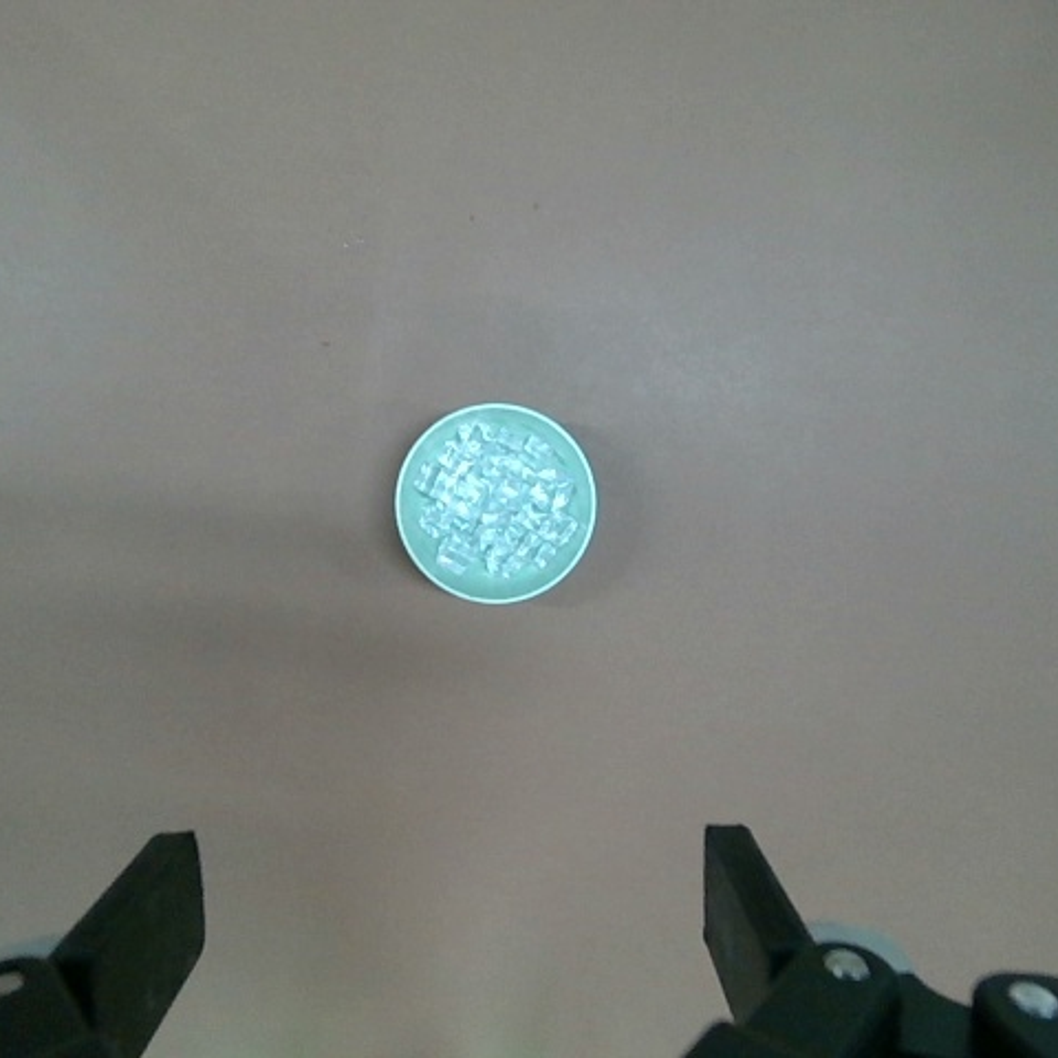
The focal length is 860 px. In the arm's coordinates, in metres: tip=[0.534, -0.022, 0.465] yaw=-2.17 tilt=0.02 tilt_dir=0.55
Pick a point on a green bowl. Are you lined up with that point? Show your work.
Green bowl: pixel (477, 585)
Spot straight below the gripper: (500, 549)
Error right in the image ~ -0.016 m
Error up in the image ~ -0.024 m
Image right, in the arm's axes = (cos(yaw), sin(yaw)) = (cos(-2.17), sin(-2.17)) = (-0.564, -0.826)
Image up, in the arm's axes = (-sin(yaw), cos(yaw)) = (0.826, -0.564)
Move = error right * image right + error up * image up = -0.016 * (-0.564, -0.826) + (-0.024) * (0.826, -0.564) = (-0.011, 0.027) m
Target = tip + move = (0.534, -0.022) + (-0.011, 0.027) = (0.523, 0.005) m
Length of the move = sqrt((-0.011)**2 + 0.027**2) = 0.029 m
Lined up (within 0.02 m)? 0.029 >= 0.02, so no
